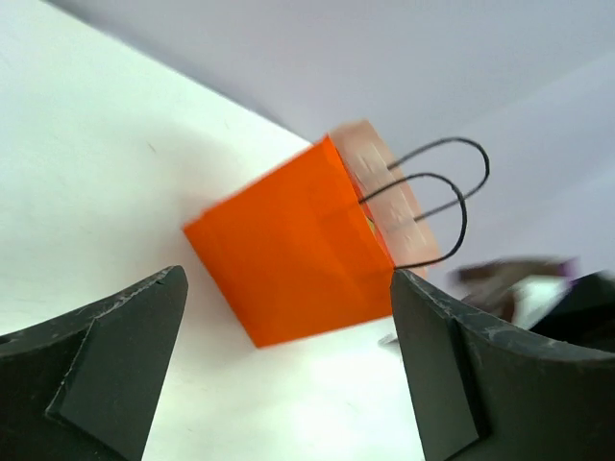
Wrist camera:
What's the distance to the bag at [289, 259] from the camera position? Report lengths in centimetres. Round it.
44 centimeters
